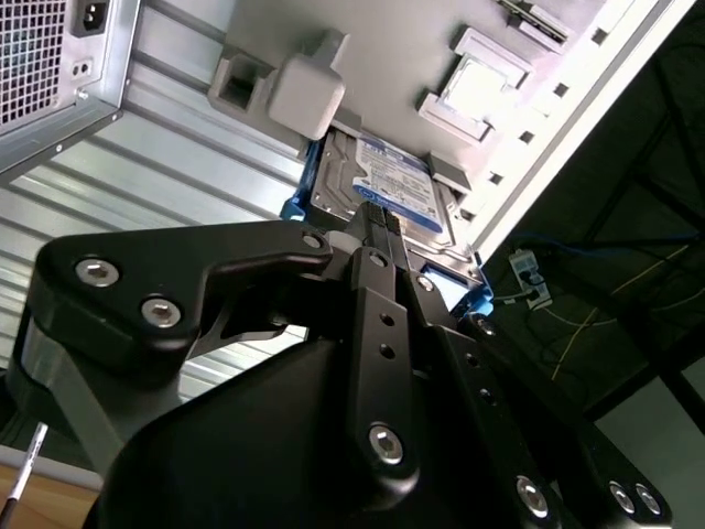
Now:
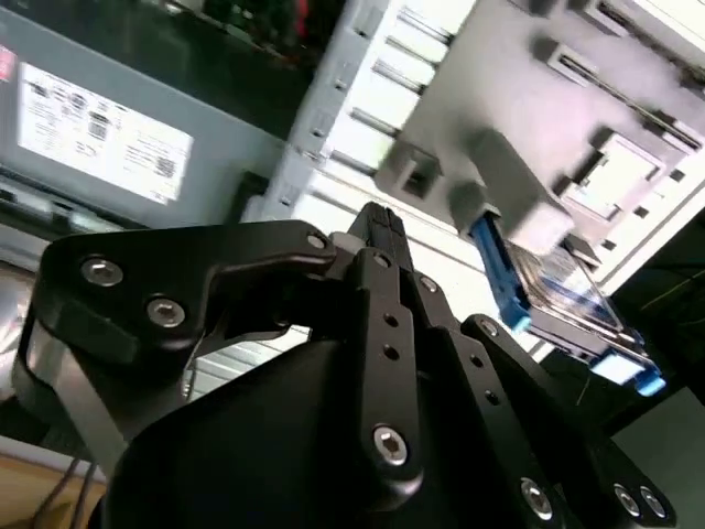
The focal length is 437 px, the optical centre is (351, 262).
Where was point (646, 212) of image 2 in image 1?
[531, 136]
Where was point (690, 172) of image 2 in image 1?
[573, 83]
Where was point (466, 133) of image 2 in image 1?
[300, 33]
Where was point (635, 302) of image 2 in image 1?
[603, 286]
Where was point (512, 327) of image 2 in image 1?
hidden
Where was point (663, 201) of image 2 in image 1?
[548, 121]
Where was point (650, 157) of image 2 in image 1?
[517, 59]
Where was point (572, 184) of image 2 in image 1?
[431, 96]
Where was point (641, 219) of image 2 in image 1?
[526, 145]
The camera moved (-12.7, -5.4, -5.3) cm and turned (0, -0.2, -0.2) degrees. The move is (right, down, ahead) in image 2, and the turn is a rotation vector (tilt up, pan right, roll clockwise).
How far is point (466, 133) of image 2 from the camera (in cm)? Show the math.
Match in image 1: (300, 33)
Lens distortion: small
Corrected for the turn = (300, 33) rotated by (0, 0.2, 0.2) degrees = (302, 33)
Parallax in x = 302 - 466 = -164 px
Pixels from centre = 302 - 351 = -49 px
Depth = (focal length * move right - pixels from centre * move ahead) / parallax = (437 * (-12.7) - (-49) * (-5.3)) / (-164) = (-5549.9 - 259.7) / (-164) = -5809.6 / (-164) = 35.4 cm
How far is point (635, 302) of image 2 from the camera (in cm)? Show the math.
Match in image 1: (603, 286)
Lens distortion: small
Corrected for the turn = (603, 286) rotated by (0, 0.2, 0.2) degrees = (605, 287)
Parallax in x = 605 - 635 = -30 px
Pixels from centre = 605 - 351 = 254 px
Depth = (focal length * move right - pixels from centre * move ahead) / parallax = (437 * (-12.7) - 254 * (-5.3)) / (-30) = (-5549.9 - (-1346.2)) / (-30) = -4203.7 / (-30) = 140.1 cm
